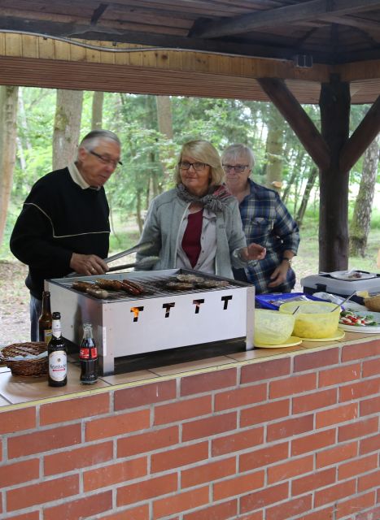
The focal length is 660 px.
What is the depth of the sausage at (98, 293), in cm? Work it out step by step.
Opposite edges: (86, 291), (109, 295)
Physical span ≈ 7.5 cm
Apparent span = √((109 − 86)² + (295 − 291)²) = 23 px
Depth = focal length × physical span ÷ apparent span = 660 × 7.5 ÷ 23 = 215.2 cm
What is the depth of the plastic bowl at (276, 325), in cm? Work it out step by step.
Opposite edges: (254, 327), (293, 327)
Physical span ≈ 14.5 cm
Apparent span = 293 − 254 = 39 px
Depth = focal length × physical span ÷ apparent span = 660 × 14.5 ÷ 39 = 245.4 cm
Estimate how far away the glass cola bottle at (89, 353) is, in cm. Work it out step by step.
Opposite edges: (88, 323), (88, 384)
Physical span ≈ 18.3 cm
Apparent span = 384 − 323 = 61 px
Depth = focal length × physical span ÷ apparent span = 660 × 18.3 ÷ 61 = 198.0 cm
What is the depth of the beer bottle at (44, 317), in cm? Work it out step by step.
Opposite edges: (45, 291), (45, 342)
Physical span ≈ 18.1 cm
Apparent span = 342 − 291 = 51 px
Depth = focal length × physical span ÷ apparent span = 660 × 18.1 ÷ 51 = 234.2 cm
